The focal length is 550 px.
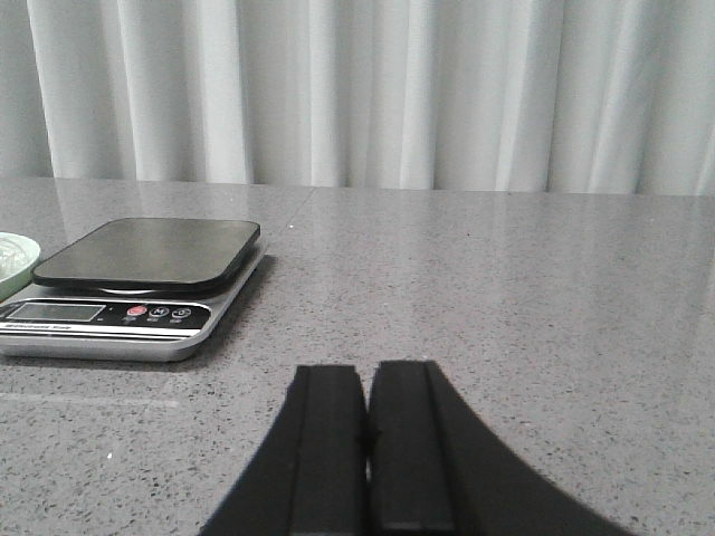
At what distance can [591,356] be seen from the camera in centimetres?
35.0

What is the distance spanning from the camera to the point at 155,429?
27.9 cm

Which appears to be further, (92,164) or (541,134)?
(92,164)

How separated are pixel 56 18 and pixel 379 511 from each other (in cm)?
87.9

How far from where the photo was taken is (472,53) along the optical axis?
0.74 metres

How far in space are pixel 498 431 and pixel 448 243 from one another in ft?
0.97

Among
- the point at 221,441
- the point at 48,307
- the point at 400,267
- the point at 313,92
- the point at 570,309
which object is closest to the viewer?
the point at 221,441

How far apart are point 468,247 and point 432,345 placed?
210 mm

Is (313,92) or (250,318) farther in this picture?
(313,92)

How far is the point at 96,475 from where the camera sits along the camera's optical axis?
24.9 cm

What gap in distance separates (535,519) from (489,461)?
12 millimetres

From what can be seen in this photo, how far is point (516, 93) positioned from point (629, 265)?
1.077ft

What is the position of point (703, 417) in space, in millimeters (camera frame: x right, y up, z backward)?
(185, -86, -294)

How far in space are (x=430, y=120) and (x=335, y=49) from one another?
15.9 centimetres

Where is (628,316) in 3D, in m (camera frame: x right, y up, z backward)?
(0.201, -0.045, -0.407)

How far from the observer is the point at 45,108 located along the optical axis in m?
0.80

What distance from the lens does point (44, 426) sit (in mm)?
281

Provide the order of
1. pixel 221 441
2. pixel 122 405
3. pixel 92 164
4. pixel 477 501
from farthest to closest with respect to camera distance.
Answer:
pixel 92 164 > pixel 122 405 > pixel 221 441 > pixel 477 501

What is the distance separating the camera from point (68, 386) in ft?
1.03

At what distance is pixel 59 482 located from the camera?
0.24 meters

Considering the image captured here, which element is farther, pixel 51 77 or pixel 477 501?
pixel 51 77

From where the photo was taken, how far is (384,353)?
351 millimetres

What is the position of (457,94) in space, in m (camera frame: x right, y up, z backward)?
(0.143, 0.222, -0.761)
